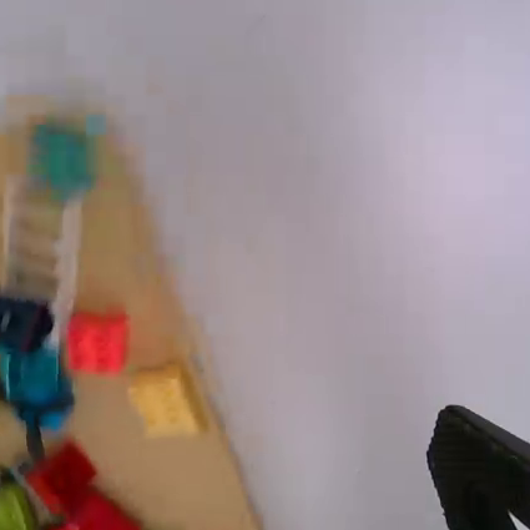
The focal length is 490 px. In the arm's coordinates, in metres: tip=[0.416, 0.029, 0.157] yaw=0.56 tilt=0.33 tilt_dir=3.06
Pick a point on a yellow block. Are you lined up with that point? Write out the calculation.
Yellow block: pixel (162, 397)
Spot straight below the gripper: (286, 239)
Error right in the picture ≈ -0.070 m
Error up in the picture ≈ -0.100 m
Picture right, in the arm's axes = (cos(yaw), sin(yaw)) = (cos(0.56), sin(0.56)) = (0.847, 0.531)
Picture up, in the arm's axes = (-sin(yaw), cos(yaw)) = (-0.531, 0.847)
Move = error right * picture right + error up * picture up = -0.070 * (0.847, 0.531) + (-0.100) * (-0.531, 0.847) = (-0.006, -0.122) m
Goal = tip + move = (0.416, 0.029) + (-0.006, -0.122) = (0.410, -0.093) m
Distance to move = sqrt((-0.006)^2 + (-0.122)^2) = 0.122 m
Lined up (within 0.02 m)? 0.122 >= 0.02, so no
